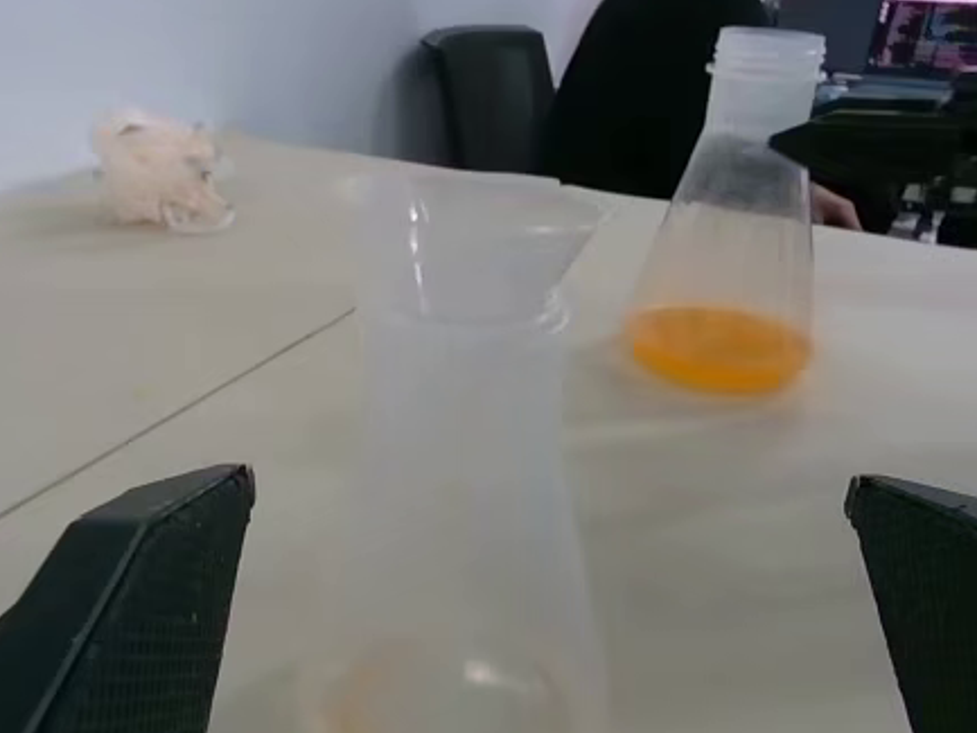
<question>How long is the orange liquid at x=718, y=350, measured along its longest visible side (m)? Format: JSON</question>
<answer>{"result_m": 0.086}</answer>
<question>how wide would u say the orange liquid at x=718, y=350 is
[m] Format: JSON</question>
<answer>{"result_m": 0.038}</answer>
